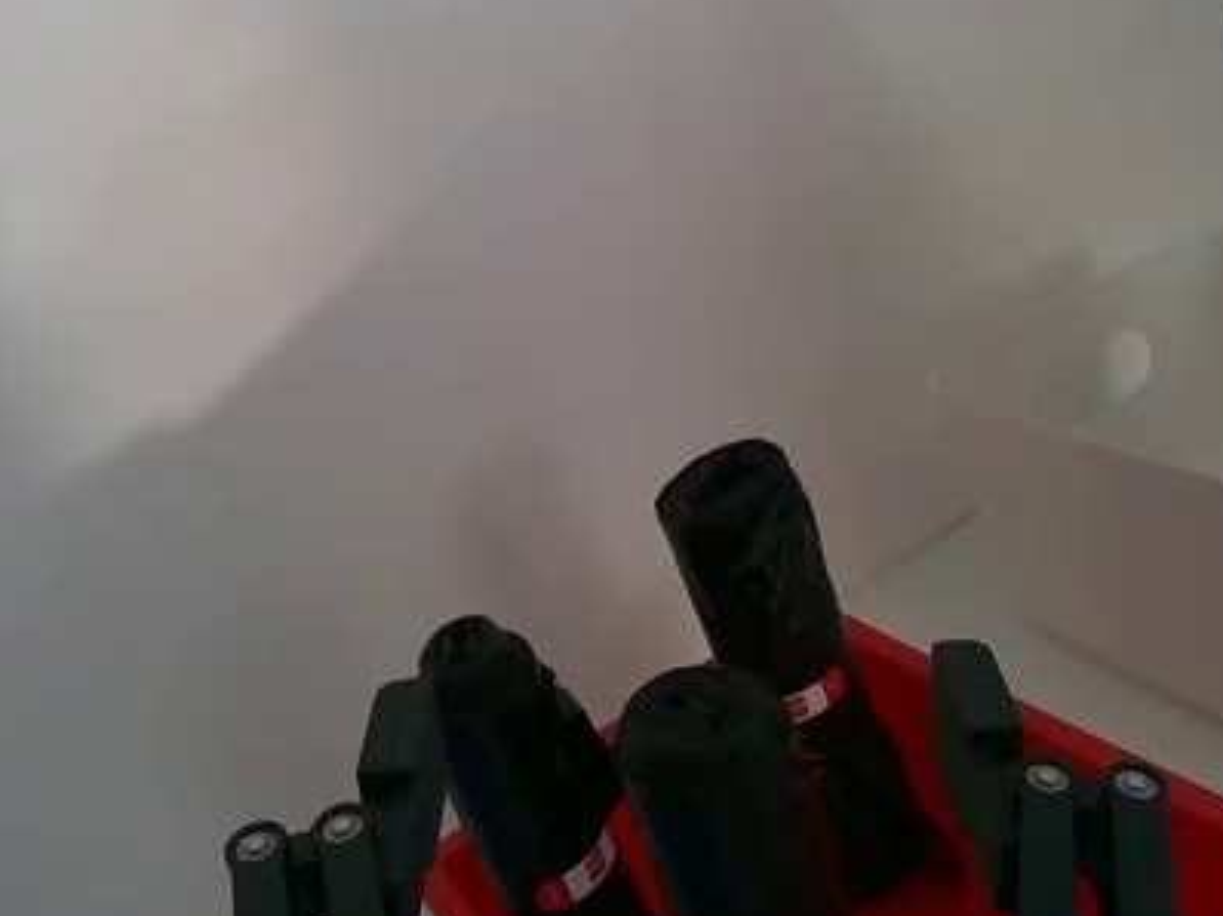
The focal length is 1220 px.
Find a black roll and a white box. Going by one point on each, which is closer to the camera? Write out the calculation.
Black roll: at (735, 517), depth ≈ 35.3 cm
White box: at (1187, 573), depth ≈ 40.2 cm
Depths: 35.3 < 40.2
Answer: black roll
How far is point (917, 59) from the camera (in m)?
0.574
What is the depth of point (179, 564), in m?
0.441
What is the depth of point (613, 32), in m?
0.501
